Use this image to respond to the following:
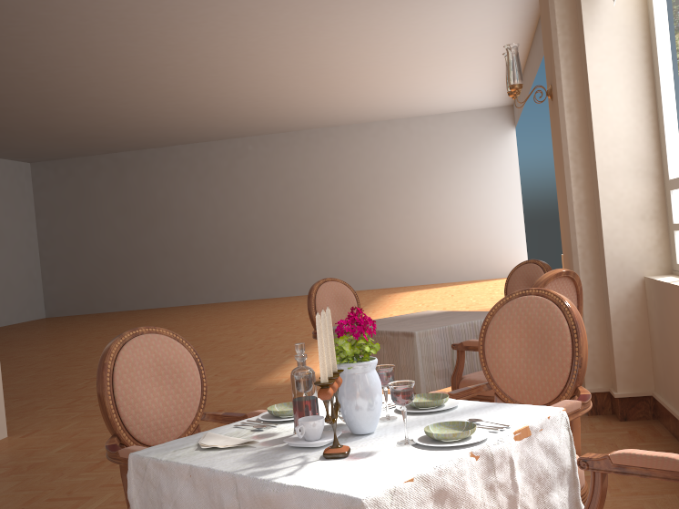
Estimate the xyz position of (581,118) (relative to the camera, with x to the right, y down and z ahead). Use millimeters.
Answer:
(1404, -788, 4675)

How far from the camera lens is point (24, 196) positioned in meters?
20.4

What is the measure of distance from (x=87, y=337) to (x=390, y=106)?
791cm

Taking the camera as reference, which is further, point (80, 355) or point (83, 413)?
point (80, 355)

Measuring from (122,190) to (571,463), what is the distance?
1952 cm

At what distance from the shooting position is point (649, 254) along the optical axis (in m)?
4.46

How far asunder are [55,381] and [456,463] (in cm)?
757

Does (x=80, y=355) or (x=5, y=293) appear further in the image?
(x=5, y=293)

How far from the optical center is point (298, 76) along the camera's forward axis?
13425 mm

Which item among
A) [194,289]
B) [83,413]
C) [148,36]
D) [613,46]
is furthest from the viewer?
[194,289]

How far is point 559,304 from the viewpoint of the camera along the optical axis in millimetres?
2593

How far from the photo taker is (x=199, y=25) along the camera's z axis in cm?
999

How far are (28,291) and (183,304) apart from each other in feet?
12.7

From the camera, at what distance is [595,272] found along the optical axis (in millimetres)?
4685

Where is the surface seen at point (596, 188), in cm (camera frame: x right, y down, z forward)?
(146, -38, 456)

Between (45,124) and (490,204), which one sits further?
(490,204)

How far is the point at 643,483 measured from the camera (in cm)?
344

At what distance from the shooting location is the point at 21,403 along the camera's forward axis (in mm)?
7233

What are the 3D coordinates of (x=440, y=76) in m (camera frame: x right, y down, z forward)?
(1.83, -3.22, 14.56)

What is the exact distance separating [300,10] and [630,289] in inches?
255

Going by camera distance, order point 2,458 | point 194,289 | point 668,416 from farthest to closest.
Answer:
point 194,289
point 2,458
point 668,416

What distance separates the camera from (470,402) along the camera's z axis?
2.19 meters

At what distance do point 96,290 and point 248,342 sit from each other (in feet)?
37.5
